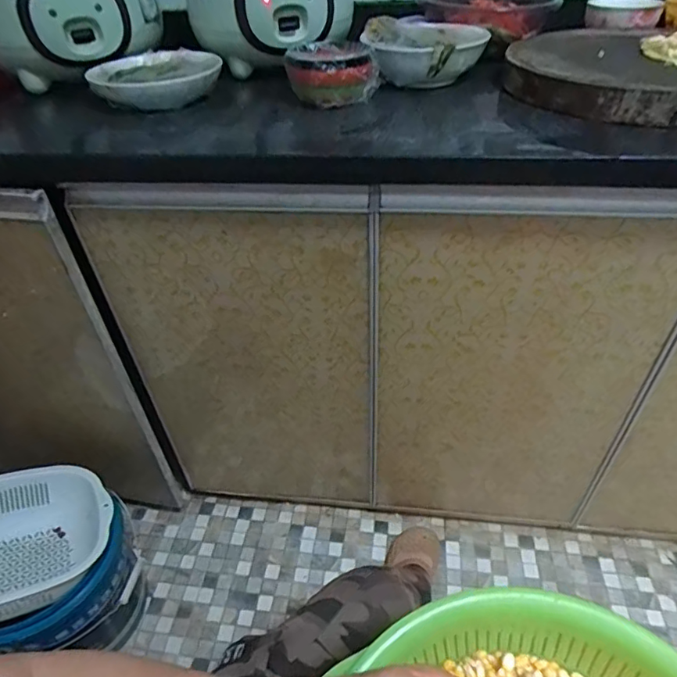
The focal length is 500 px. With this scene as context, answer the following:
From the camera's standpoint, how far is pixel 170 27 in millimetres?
848

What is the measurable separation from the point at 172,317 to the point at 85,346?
181 millimetres

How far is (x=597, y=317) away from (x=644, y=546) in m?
0.627

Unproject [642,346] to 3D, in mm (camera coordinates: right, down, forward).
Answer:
(417, 11, 682)

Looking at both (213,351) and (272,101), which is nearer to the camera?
(272,101)

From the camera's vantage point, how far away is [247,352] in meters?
0.798

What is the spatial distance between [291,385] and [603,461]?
1.820ft

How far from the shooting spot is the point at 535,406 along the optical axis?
79.3cm

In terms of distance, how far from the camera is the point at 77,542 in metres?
0.886

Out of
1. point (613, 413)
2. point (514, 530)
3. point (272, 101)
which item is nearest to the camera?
point (272, 101)

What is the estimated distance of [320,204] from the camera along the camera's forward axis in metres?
0.601

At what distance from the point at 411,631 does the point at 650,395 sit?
1.820 ft

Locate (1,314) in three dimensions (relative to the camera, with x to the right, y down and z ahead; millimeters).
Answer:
(-569, -40, 841)

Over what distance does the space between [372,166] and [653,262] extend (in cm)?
36.3

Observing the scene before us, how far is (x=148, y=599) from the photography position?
98.4cm

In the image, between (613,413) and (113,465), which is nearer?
(613,413)

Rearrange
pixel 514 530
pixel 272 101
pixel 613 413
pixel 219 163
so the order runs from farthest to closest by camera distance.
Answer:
1. pixel 514 530
2. pixel 613 413
3. pixel 272 101
4. pixel 219 163

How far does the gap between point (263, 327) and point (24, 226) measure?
1.152ft

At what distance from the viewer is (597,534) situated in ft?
3.332

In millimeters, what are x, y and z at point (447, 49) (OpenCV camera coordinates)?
(138, -365, 629)

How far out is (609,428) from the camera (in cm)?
80.1

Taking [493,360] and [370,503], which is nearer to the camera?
[493,360]

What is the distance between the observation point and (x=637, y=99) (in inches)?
21.25
